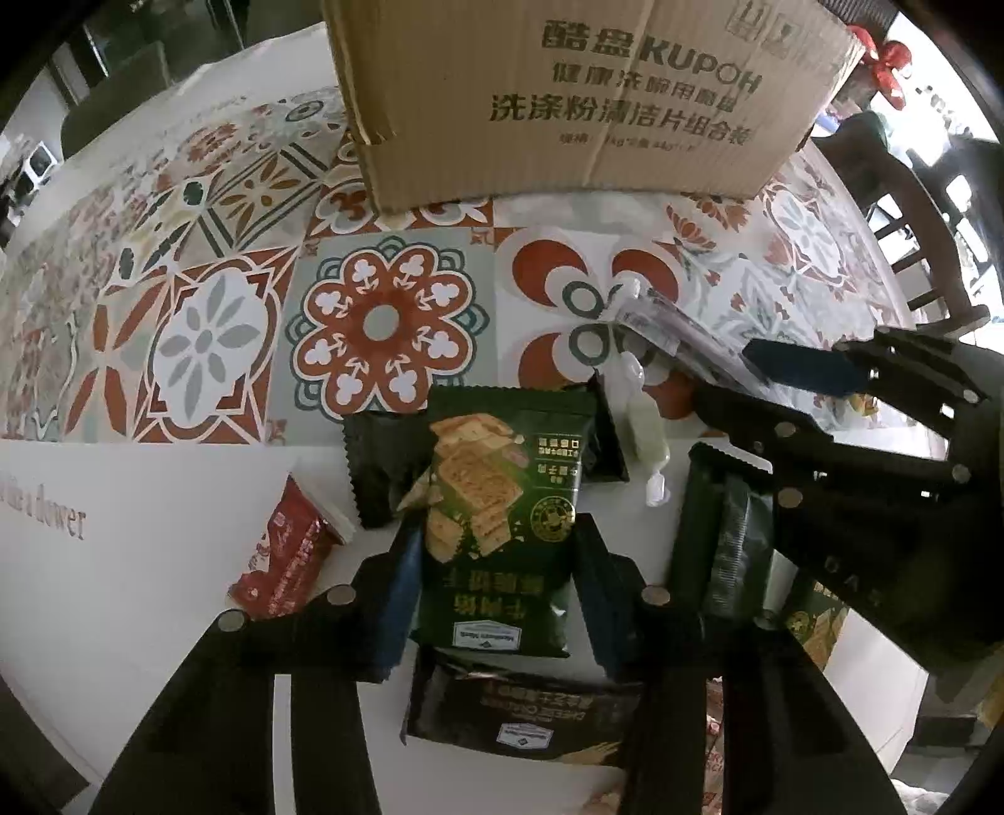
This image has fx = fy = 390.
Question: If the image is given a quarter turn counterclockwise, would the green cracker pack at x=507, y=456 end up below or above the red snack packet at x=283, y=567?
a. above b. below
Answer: a. above

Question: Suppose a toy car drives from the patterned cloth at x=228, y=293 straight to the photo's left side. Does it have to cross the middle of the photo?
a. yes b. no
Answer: b. no

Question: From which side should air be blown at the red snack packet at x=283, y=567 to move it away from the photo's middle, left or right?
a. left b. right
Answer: b. right

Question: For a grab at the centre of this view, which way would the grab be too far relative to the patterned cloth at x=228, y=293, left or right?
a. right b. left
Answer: a. right

